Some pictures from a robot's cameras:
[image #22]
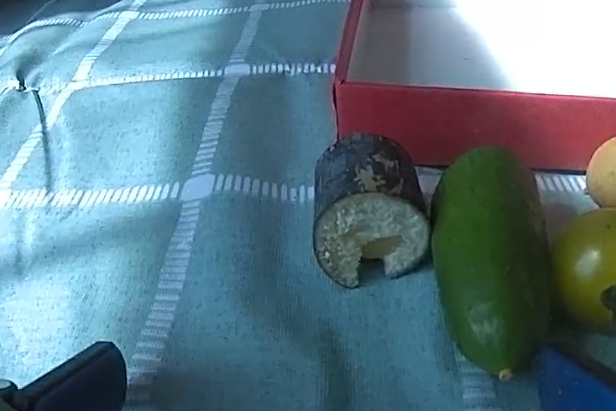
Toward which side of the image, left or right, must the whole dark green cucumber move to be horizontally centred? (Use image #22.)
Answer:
Left.
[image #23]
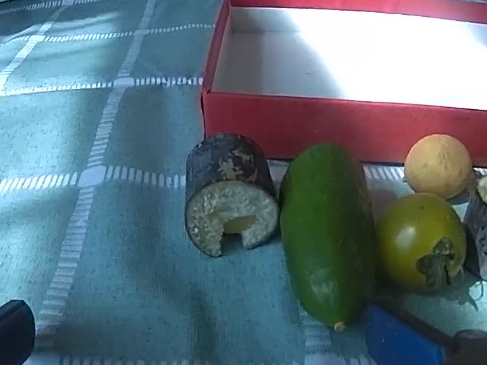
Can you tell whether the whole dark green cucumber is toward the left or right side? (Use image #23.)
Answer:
Right.
